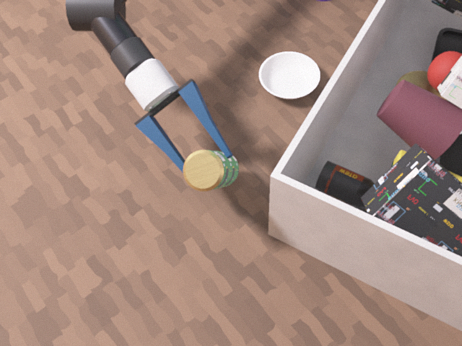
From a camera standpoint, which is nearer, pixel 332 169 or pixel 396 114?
pixel 396 114

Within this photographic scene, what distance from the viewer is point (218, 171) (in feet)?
2.18

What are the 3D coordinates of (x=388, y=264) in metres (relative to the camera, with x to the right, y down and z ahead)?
(0.194, 0.113, 0.651)

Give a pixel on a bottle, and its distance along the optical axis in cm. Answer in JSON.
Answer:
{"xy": [343, 184], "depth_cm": 75.9}

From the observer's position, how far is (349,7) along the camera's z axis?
100.6 centimetres

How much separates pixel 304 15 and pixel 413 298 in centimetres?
56.6

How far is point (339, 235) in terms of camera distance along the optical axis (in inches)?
25.88

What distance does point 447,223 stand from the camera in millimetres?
637

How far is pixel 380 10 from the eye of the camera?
76.6 cm

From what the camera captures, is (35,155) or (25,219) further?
(35,155)

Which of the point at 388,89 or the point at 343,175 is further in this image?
the point at 388,89

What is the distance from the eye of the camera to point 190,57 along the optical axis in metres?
0.96

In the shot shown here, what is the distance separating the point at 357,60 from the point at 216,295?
39.6 centimetres

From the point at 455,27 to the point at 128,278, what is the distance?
72.6 cm

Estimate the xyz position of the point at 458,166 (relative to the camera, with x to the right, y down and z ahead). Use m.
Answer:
(0.348, -0.010, 0.809)

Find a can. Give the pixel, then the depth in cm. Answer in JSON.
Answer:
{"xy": [209, 170], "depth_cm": 66.5}

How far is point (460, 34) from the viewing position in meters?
0.94

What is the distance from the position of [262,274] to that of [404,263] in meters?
0.20

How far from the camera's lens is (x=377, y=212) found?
25.05 inches
